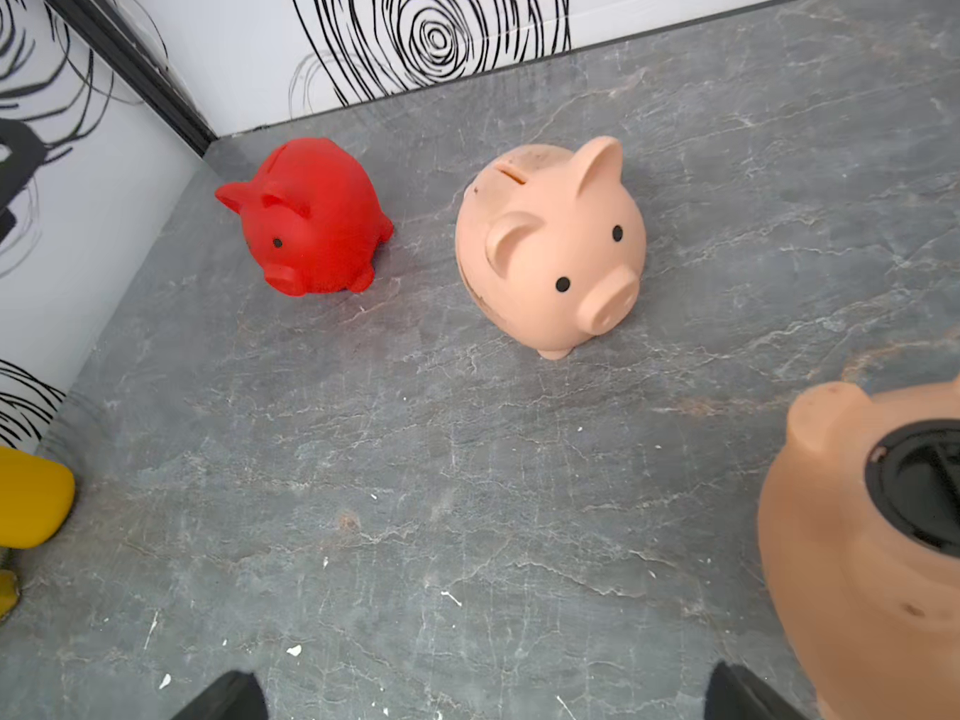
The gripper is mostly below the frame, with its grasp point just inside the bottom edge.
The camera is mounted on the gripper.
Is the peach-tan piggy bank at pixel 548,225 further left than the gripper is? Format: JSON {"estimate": false}
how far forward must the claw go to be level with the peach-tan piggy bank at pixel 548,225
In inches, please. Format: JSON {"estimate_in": 7.5}
